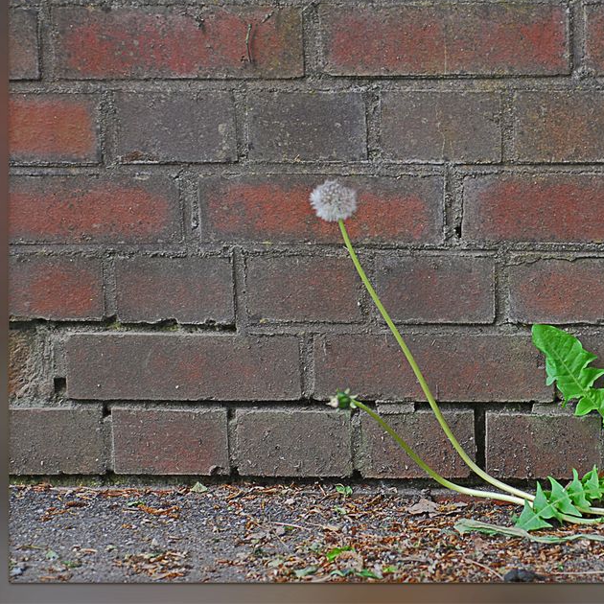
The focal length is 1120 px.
Operator: Estimate how far from the lens the red brick near <177, 42> is. Report lengths in cm.
Robot: approximately 96.5 centimetres
Operator: Tell me the distance between the red brick near <177, 42> and the long curved stem near <422, 380>. Report lengths in cm.
Robot: approximately 35.9 centimetres
Operator: Camera distance of the long curved stem near <422, 380>, in cm?
Robot: approximately 92.9 centimetres
Operator: So how far away from us is point <174, 62> in this picture, in cm?
Robot: approximately 96.6 centimetres
Operator: How far from the camera would you say point <380, 322> is, in cm?
Robot: approximately 98.0 centimetres
